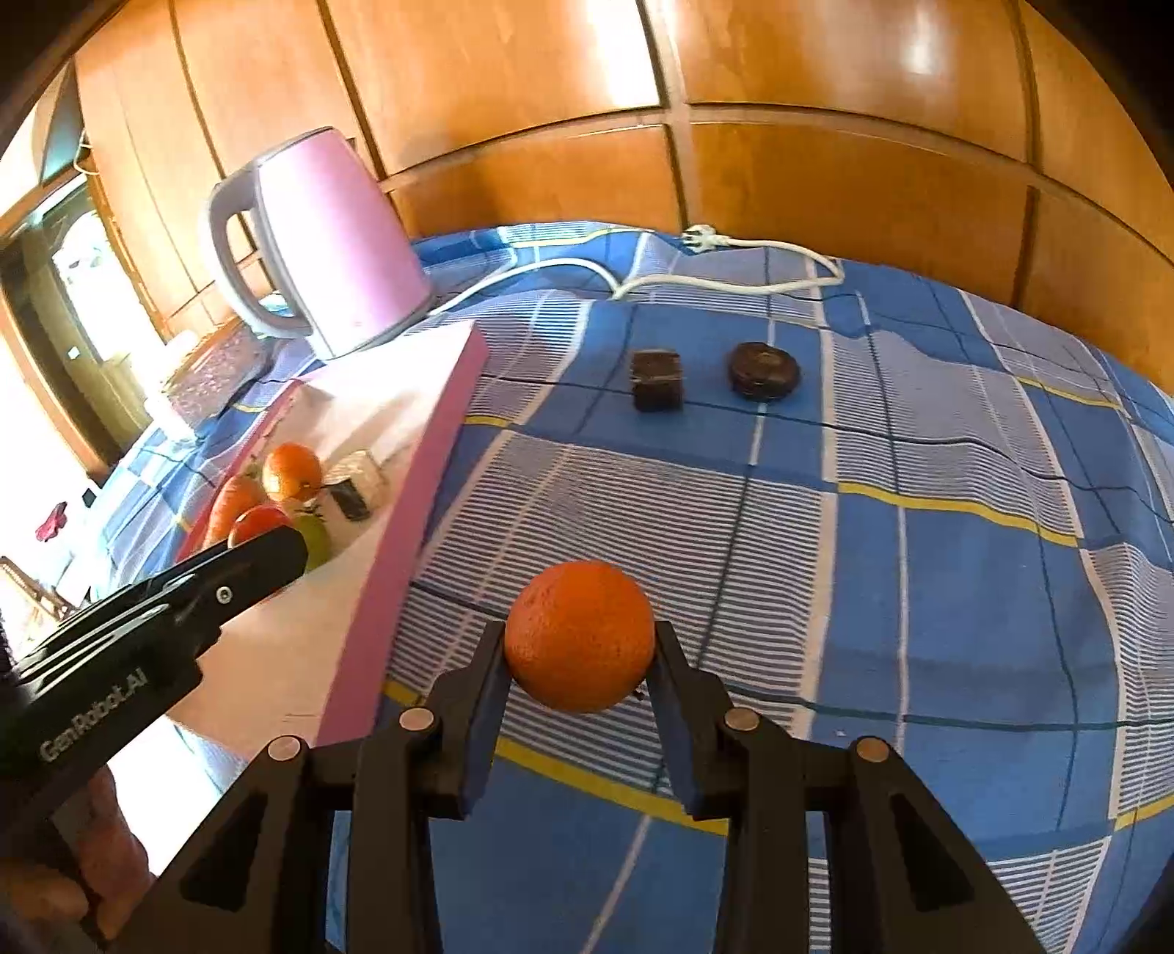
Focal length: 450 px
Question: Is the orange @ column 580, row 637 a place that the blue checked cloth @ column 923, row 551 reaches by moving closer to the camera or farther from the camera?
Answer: closer

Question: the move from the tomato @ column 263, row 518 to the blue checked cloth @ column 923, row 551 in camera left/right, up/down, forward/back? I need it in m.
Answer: right: 0.257 m; down: 0.015 m; forward: 0.025 m

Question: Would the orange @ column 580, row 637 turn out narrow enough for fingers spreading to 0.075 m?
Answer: yep

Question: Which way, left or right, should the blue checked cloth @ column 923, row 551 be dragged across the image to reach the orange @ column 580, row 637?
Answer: left

